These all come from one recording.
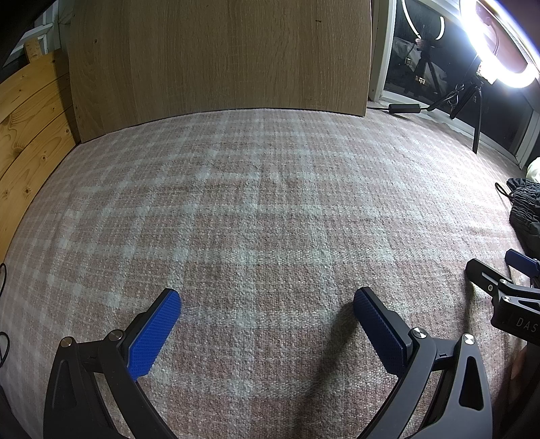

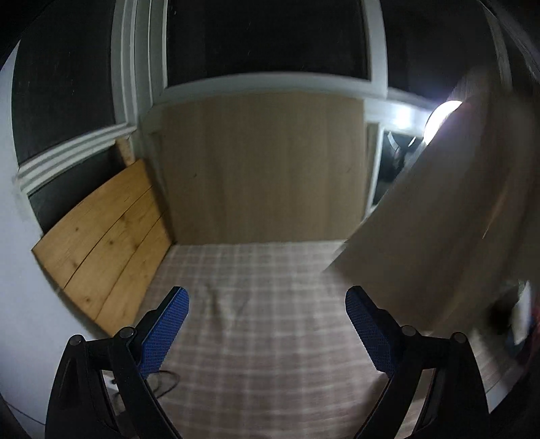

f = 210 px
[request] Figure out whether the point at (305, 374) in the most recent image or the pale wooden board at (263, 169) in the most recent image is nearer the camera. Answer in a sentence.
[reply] The point at (305, 374) in the most recent image is closer.
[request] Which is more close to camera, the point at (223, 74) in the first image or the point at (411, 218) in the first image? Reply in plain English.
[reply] The point at (411, 218) in the first image, by the look of it.
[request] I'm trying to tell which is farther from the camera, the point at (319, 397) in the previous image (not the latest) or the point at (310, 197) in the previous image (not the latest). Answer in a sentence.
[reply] The point at (310, 197) in the previous image (not the latest) is the more distant one.
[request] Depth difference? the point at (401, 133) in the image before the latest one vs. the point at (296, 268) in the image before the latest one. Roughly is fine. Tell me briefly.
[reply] Looks like 136 millimeters.
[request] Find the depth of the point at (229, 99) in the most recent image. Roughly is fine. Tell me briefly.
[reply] Maybe 432 millimeters.
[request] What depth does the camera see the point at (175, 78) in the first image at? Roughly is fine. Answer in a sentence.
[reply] I'd say 239 millimeters.
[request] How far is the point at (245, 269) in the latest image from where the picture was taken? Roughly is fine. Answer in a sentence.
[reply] It's 522 millimeters away.
